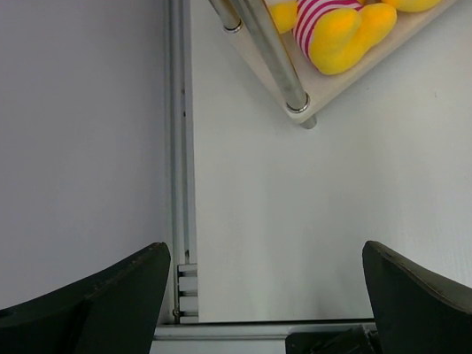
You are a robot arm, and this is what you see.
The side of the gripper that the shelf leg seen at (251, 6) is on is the left.
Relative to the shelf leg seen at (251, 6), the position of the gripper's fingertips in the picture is lower.
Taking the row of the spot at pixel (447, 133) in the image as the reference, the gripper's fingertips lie below it.
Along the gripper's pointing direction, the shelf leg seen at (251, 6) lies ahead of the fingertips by 20 centimeters.
